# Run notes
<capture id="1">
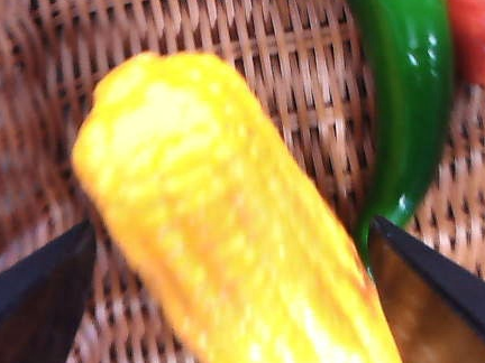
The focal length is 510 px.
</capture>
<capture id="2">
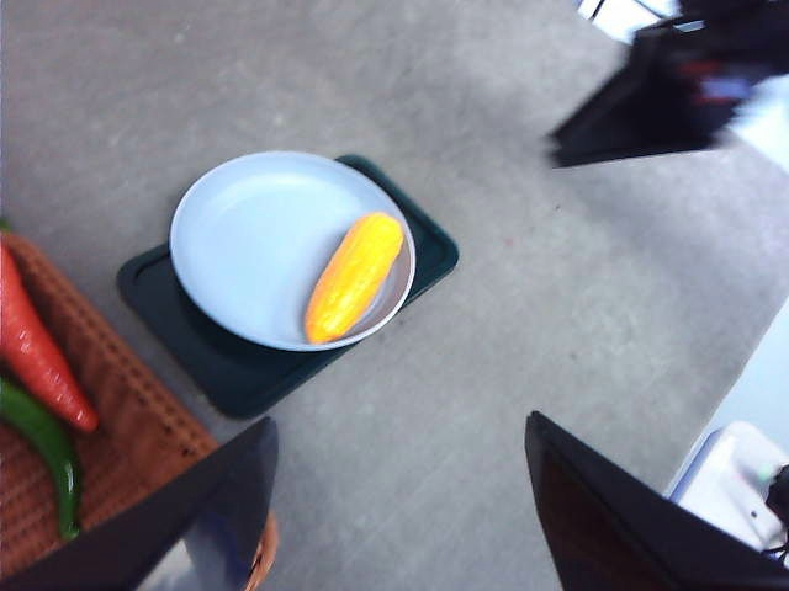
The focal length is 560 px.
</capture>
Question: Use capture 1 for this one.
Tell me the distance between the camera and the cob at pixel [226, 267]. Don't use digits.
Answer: One hundred eight millimetres.

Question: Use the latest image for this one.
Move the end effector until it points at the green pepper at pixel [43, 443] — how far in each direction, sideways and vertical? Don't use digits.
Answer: Left by two hundred twenty-one millimetres, down by one hundred thirty-three millimetres.

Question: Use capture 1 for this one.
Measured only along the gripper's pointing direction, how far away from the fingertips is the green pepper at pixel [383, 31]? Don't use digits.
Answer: Twenty-seven millimetres.

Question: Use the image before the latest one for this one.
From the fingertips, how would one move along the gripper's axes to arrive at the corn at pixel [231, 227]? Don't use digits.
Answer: Left by one millimetre, up by ten millimetres, back by thirteen millimetres.

